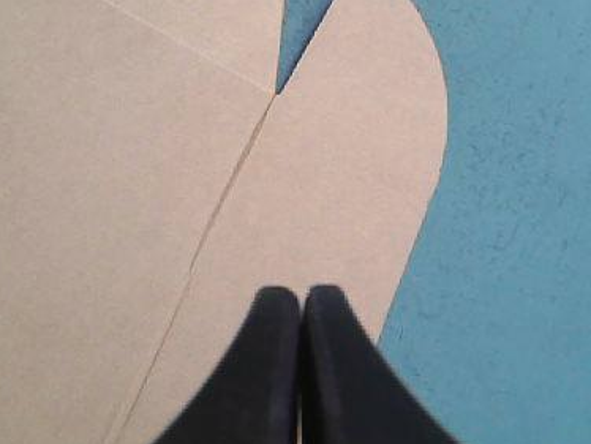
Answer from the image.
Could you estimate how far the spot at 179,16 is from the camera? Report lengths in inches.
16.1 inches
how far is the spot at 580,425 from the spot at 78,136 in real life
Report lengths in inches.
11.7 inches
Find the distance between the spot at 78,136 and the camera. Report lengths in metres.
0.379 metres
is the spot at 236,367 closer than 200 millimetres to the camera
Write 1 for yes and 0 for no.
1
